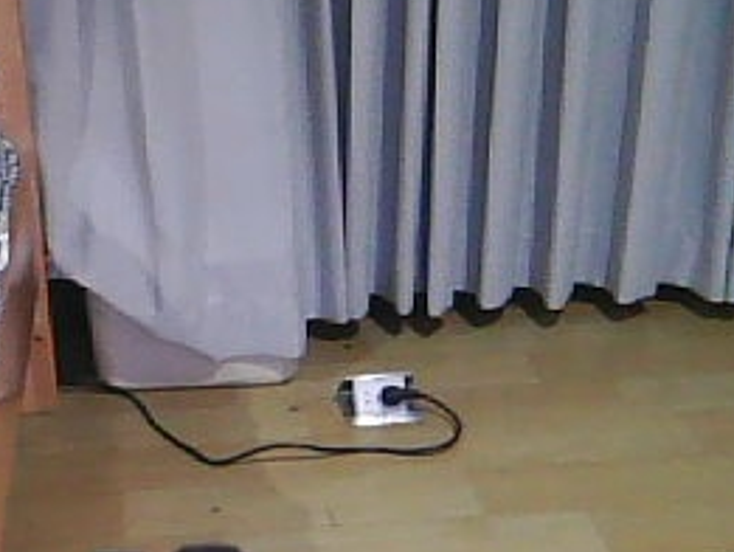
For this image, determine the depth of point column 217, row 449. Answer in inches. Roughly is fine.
79 inches
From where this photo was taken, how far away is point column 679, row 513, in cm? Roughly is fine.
188 centimetres
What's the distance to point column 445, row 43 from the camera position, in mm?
2196 millimetres
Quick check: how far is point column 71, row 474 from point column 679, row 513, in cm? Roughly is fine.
81 centimetres
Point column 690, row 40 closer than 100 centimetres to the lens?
no
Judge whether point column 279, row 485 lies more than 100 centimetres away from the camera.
yes
